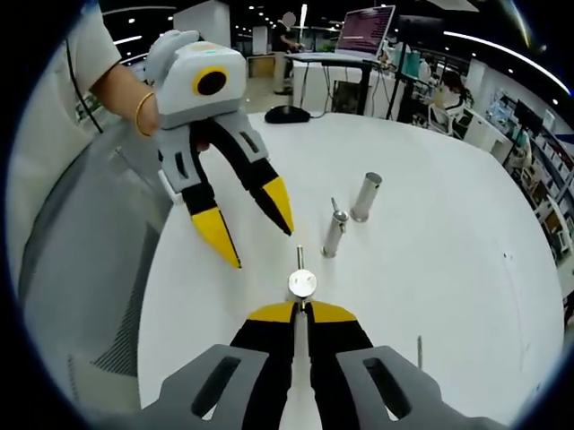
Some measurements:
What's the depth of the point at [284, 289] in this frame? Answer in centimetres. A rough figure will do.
Estimated at 18 centimetres.

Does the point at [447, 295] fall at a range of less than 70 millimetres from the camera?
no

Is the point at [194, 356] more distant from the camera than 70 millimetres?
yes

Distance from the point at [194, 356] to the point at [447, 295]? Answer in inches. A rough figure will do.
About 11 inches, straight-line.

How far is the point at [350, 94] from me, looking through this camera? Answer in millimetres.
Roughly 1778 millimetres from the viewpoint.

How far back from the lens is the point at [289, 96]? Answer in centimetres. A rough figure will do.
I'd estimate 286 centimetres.

